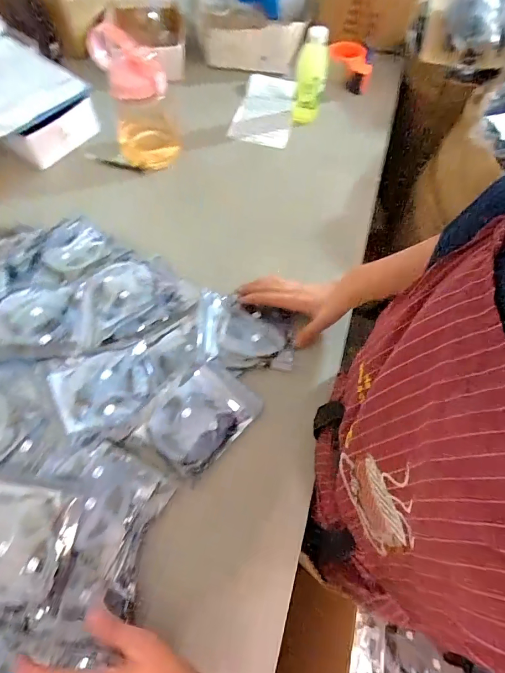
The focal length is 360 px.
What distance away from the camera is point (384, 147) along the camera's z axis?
80.1 centimetres

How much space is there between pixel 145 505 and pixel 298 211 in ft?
2.366

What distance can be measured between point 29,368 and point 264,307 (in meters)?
0.337

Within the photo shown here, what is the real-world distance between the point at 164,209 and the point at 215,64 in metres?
0.409

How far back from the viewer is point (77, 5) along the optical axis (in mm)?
968

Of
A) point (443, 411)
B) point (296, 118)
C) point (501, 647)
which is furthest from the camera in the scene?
point (296, 118)

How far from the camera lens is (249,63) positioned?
876mm

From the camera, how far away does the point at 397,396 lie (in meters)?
0.267

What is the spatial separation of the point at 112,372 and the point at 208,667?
34.3 centimetres

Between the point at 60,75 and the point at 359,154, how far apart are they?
64.7cm

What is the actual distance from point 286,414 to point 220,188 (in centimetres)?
55.2

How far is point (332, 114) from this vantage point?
80.7cm

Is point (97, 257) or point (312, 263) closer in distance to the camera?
point (97, 257)

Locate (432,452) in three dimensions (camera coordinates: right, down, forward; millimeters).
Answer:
(113, 73, 229)

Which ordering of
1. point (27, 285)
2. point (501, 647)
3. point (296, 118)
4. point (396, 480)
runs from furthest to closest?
point (296, 118), point (27, 285), point (396, 480), point (501, 647)

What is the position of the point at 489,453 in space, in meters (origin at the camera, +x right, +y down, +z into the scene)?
(0.124, 0.062, 0.193)

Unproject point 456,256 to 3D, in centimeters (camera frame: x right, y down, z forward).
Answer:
(14.5, -5.7, 25.9)

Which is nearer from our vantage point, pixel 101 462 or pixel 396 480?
pixel 396 480

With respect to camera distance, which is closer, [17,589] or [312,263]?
[17,589]

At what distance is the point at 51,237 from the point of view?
61.6cm

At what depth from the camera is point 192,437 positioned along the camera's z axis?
18.83 inches

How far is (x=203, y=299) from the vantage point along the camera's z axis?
561 mm

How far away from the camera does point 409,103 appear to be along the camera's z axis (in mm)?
813
